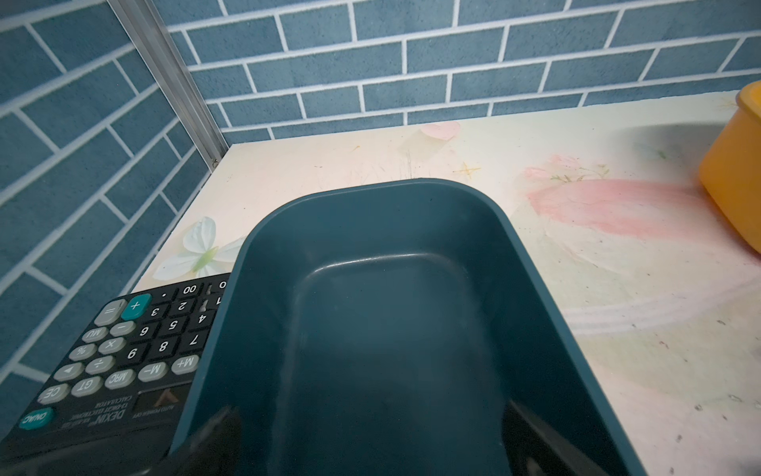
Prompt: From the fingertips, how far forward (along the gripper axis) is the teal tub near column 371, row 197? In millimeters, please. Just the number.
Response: 132

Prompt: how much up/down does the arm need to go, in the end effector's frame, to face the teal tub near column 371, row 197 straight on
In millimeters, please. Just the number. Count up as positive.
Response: 34

